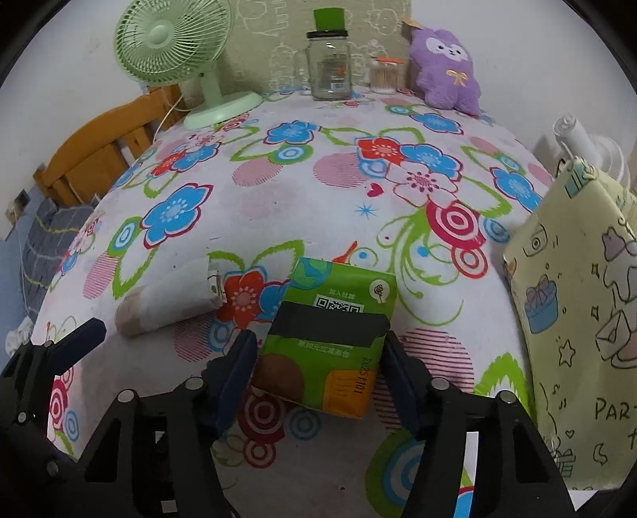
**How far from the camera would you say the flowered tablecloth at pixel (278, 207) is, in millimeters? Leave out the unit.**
195

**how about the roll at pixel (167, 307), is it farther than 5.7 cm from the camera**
Yes

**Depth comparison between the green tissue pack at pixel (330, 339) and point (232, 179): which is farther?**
point (232, 179)

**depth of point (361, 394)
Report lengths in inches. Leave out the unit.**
3.7

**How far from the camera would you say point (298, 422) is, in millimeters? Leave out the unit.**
106

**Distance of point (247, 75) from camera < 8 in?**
No

